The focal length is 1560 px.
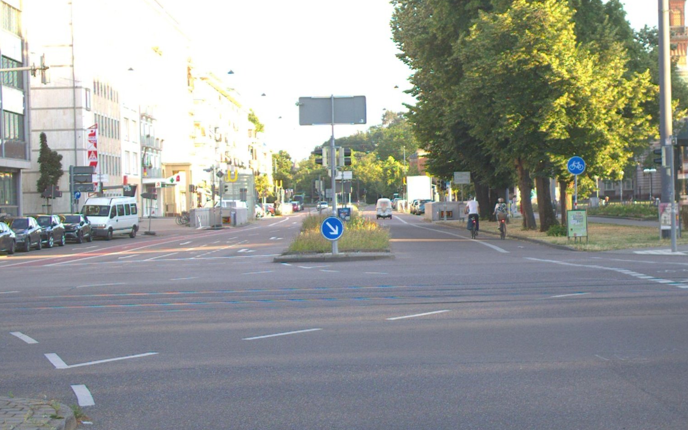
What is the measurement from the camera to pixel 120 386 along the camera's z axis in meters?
13.6

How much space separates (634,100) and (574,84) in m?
3.34

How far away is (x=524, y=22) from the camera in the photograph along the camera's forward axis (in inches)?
2344

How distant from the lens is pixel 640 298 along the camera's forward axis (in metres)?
22.5

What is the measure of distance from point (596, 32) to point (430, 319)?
49.6 m

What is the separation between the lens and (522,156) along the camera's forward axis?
241ft

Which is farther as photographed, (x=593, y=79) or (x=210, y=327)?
(x=593, y=79)

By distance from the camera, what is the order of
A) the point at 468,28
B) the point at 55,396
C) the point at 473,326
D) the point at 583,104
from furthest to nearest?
1. the point at 468,28
2. the point at 583,104
3. the point at 473,326
4. the point at 55,396

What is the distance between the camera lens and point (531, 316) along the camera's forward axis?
66.0 feet

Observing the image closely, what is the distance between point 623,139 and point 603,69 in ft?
8.88

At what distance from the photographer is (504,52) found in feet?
203

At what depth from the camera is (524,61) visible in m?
58.7

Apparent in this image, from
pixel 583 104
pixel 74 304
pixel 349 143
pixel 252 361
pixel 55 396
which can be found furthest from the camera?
pixel 583 104

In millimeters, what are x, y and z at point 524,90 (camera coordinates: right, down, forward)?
(6959, -4756, 60233)

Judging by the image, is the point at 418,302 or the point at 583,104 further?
the point at 583,104

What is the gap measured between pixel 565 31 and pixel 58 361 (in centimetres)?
4425

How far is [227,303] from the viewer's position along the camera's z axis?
2392cm

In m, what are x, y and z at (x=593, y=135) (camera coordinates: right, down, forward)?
(9.45, -3.00, 58.95)

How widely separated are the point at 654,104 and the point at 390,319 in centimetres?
4336

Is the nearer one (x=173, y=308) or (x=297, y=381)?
(x=297, y=381)

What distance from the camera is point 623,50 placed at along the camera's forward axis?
198 ft

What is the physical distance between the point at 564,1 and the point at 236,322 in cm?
4021

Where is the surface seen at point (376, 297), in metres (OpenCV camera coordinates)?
(0.51, 1.27, 24.15)
